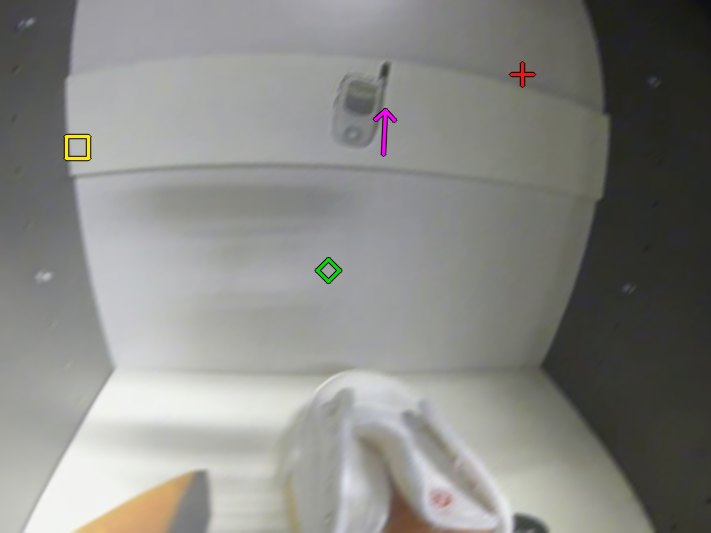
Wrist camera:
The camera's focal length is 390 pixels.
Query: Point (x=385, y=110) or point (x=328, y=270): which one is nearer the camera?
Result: point (x=385, y=110)
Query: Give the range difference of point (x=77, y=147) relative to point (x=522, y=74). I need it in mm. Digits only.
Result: -31
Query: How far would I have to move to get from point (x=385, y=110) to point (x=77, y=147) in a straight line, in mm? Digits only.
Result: 177
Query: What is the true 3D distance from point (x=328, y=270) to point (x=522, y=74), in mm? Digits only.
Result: 196
